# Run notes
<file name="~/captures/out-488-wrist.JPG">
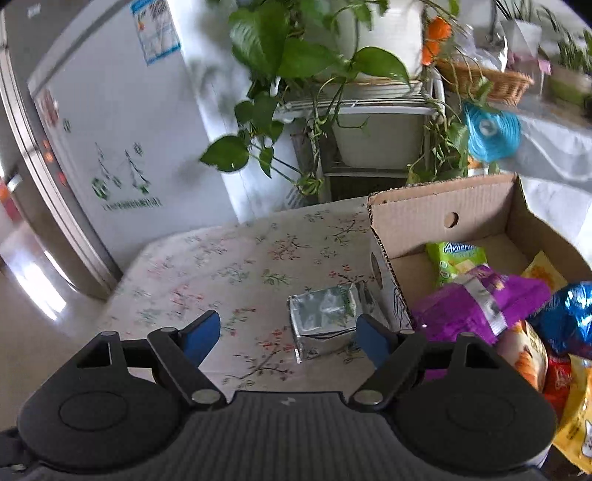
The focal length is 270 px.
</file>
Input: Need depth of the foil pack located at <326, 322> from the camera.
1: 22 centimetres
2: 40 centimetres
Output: 1
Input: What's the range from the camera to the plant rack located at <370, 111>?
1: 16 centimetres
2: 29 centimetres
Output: 2
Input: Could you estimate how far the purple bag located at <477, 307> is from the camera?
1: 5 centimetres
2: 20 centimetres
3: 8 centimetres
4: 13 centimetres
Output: 4
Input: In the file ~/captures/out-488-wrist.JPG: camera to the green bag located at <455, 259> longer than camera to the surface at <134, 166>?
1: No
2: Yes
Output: 1
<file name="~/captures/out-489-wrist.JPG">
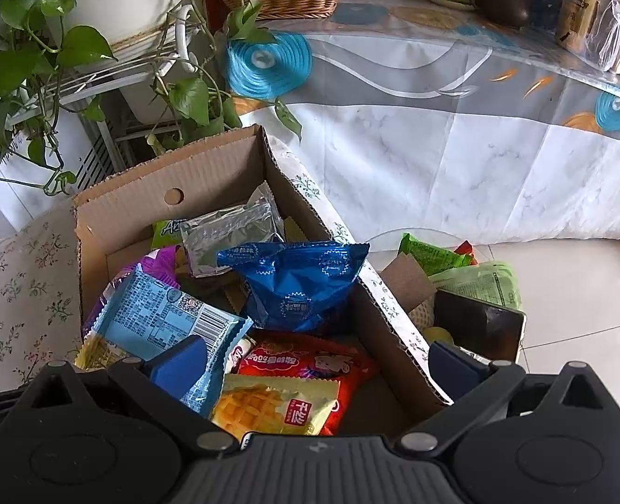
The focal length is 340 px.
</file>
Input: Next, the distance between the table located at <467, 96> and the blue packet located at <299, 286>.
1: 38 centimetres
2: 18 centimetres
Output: 1
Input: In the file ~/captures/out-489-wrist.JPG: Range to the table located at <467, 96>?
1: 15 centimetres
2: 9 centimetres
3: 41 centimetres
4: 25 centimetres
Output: 3
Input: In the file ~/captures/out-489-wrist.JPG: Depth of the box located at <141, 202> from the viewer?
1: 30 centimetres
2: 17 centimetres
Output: 1
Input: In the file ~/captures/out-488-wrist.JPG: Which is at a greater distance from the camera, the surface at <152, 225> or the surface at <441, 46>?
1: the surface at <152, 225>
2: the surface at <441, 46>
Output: 1
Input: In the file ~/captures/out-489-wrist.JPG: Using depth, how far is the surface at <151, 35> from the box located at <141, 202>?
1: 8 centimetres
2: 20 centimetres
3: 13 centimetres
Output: 2
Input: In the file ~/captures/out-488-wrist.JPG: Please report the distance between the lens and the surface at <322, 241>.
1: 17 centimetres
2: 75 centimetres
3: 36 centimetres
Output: 3
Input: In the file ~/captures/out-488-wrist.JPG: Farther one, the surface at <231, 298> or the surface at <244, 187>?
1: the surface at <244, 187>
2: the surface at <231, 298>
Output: 1
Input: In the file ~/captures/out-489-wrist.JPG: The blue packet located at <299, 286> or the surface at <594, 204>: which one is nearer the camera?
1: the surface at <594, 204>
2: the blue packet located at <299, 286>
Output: 2
